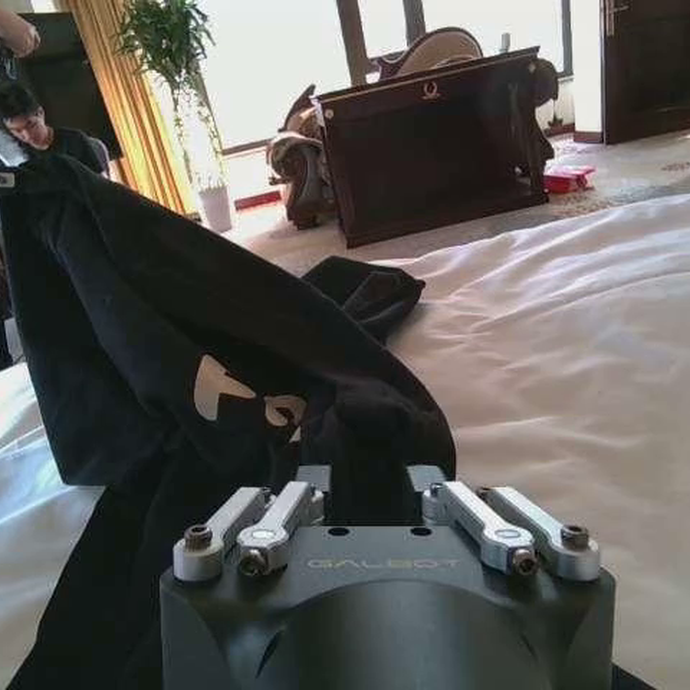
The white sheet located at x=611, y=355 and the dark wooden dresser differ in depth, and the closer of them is the white sheet.
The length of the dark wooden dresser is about 114 cm.
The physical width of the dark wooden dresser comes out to 79 cm.
